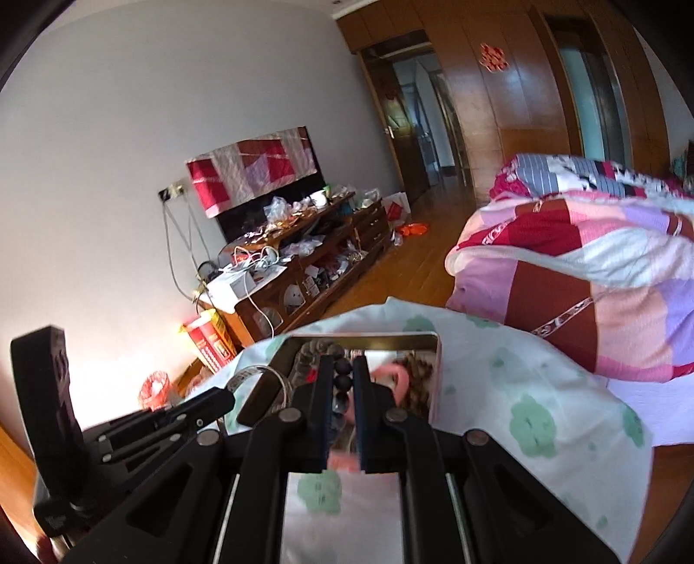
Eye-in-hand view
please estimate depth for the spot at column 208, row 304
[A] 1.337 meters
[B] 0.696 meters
A

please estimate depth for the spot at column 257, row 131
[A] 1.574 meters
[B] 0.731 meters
A

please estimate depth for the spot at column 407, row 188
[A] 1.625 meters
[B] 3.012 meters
B

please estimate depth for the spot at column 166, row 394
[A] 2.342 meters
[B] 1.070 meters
B

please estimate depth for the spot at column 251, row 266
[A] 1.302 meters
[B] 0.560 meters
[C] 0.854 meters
A

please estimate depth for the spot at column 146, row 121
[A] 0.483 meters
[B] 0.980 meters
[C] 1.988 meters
B

